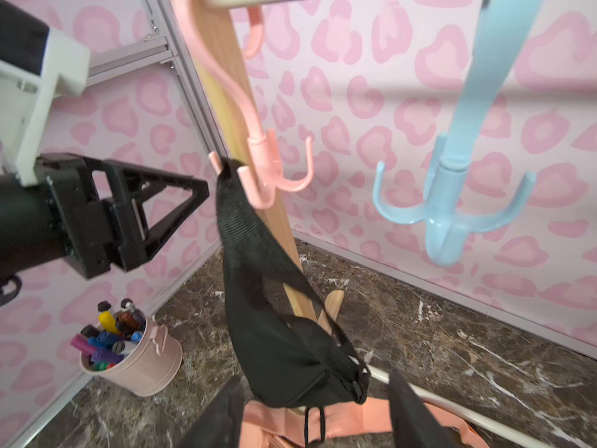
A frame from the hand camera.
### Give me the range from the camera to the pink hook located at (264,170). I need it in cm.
16.2

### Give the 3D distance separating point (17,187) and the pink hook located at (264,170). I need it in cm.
14.2

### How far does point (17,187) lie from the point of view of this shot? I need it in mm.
156

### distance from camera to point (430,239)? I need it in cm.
13.7

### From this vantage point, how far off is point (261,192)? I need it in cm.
16.7

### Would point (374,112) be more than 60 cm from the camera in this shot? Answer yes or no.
no

